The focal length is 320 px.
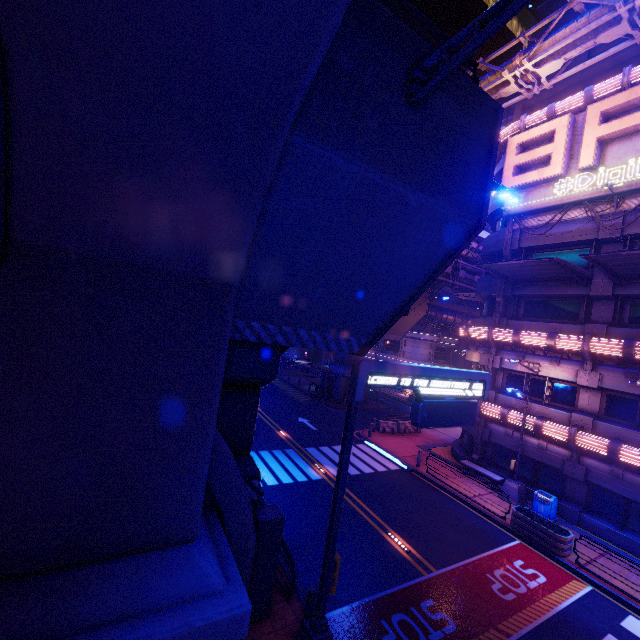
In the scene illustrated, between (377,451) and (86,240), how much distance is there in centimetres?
2209

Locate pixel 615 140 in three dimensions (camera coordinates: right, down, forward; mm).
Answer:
(14775, -8975, 16000)

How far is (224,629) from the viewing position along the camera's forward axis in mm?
4262

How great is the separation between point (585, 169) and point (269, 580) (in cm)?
2260

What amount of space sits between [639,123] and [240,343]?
20486 mm

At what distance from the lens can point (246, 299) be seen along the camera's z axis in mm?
6996

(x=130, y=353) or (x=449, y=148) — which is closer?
(x=130, y=353)

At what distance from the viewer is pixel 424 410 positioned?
870 centimetres

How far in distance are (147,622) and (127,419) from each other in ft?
8.12

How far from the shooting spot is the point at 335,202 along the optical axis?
573 centimetres

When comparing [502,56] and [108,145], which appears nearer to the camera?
[108,145]

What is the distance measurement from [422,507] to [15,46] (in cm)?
1905

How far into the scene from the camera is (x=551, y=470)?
58.5 ft

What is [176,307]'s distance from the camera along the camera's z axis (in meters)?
4.35

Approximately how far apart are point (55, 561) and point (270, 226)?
5498mm

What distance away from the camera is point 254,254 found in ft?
20.2

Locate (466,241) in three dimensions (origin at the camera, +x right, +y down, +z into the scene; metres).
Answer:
(3.30, -1.77, 7.21)

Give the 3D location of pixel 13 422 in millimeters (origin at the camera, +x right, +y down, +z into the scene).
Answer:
(-3442, 1151, 3594)

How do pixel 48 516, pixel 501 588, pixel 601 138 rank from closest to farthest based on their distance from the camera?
pixel 48 516 → pixel 501 588 → pixel 601 138

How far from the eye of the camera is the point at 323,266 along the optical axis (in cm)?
682

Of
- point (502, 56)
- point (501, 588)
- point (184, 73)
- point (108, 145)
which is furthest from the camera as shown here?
point (502, 56)

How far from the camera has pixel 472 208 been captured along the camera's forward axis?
6859 mm

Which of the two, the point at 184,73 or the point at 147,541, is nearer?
the point at 184,73
